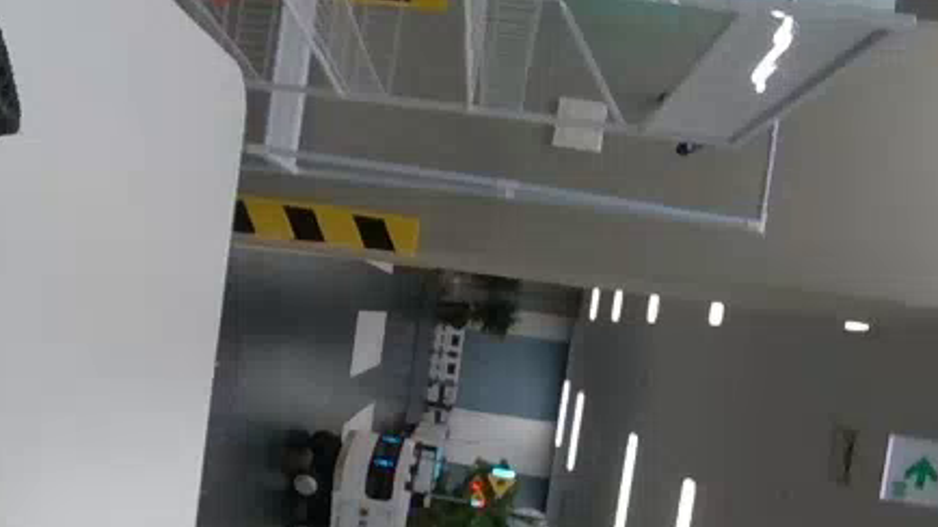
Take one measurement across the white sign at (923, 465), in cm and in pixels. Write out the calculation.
Physical size ≈ 21.4 cm
Edges: (918, 503), (927, 441)
Size in the image = √((927 - 918)² + (503 - 441)²) = 63 px
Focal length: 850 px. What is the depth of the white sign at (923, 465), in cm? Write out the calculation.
Distance from the camera = focal length × physical size / size in the image = 850 × 21.4 / 63 = 288.7 cm
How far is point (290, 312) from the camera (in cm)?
450.8
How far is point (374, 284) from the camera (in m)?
7.429
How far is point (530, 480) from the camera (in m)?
11.072
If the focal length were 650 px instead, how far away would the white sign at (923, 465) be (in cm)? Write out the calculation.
Distance from the camera = focal length × physical size / size in the image = 650 × 21.4 / 63 = 220.8 cm
